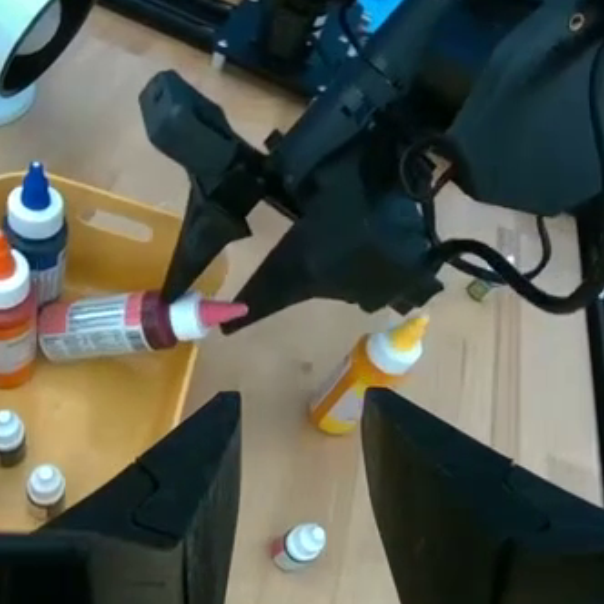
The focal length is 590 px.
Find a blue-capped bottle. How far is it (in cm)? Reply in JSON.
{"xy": [35, 204], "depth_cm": 29.1}
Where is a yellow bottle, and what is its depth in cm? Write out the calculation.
Location: (382, 357)
Opposite edges: (352, 353), (386, 386)
Size in the image = sqrt((386 - 352)^2 + (386 - 353)^2) = 47 px
True size ≈ 2.8 cm
Depth = focal length * true size / size in the image = 590 * 2.8 / 47 = 35.1 cm
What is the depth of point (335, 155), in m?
0.265
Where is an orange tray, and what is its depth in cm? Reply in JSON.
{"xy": [100, 408], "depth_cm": 35.0}
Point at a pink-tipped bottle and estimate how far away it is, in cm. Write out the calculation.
Location: (128, 322)
Opposite edges: (138, 293), (145, 349)
Size in the image = sqrt((145 - 138)^2 + (349 - 293)^2) = 56 px
True size ≈ 3.1 cm
Depth = focal length * true size / size in the image = 590 * 3.1 / 56 = 32.7 cm
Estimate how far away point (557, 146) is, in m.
0.202
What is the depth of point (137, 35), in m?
0.575
